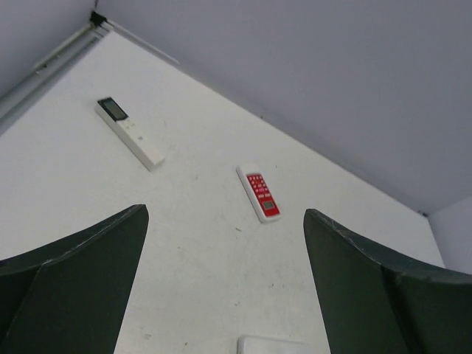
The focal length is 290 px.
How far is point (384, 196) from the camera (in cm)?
89.8
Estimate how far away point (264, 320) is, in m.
0.460
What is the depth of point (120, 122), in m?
0.495
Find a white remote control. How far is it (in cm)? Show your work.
Pixel: (107, 108)
Endpoints: (99, 99), (158, 165)
Span in the image = sqrt((158 - 99)^2 + (165 - 99)^2) = 89 px
Real span: about 15.6 cm
Depth = focal length * real span / span in the image = 290 * 15.6 / 89 = 50.8 cm
